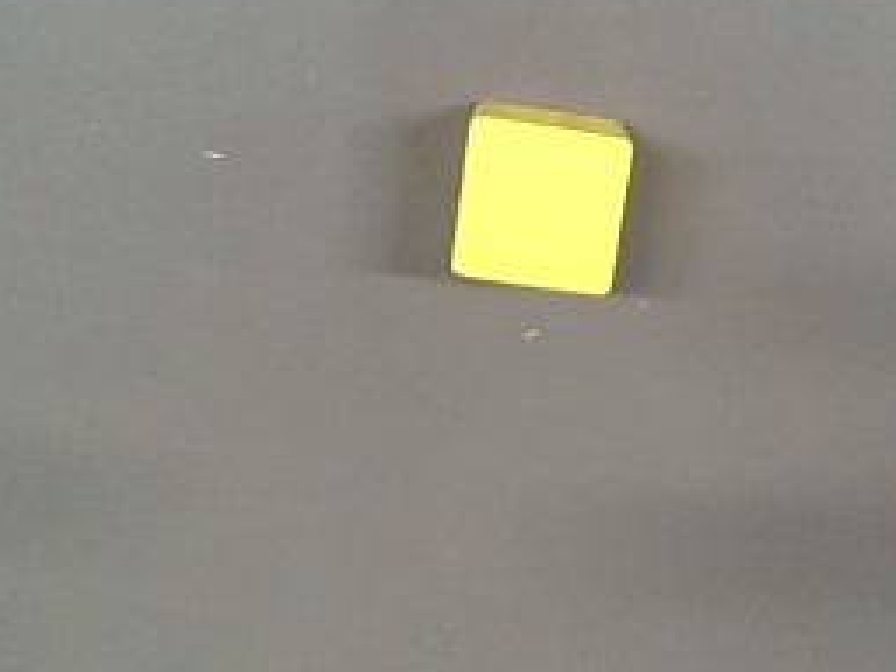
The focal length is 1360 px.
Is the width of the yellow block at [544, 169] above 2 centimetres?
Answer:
yes
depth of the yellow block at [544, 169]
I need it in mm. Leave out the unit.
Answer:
406
